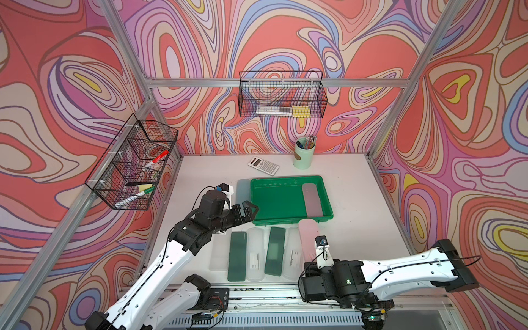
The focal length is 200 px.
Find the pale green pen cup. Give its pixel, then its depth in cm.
(303, 158), 109.8 cm
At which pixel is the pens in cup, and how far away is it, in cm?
(309, 143), 107.1 cm
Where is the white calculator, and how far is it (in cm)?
(263, 165), 115.8 cm
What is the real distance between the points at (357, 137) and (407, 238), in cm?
58.3
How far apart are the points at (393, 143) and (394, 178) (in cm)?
18.7
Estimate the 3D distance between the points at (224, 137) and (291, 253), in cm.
72.9
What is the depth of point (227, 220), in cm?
61.1
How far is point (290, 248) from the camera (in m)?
0.868
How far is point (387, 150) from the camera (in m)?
1.117
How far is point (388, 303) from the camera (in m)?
0.735
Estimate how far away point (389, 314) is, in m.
0.718
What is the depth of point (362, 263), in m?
0.470
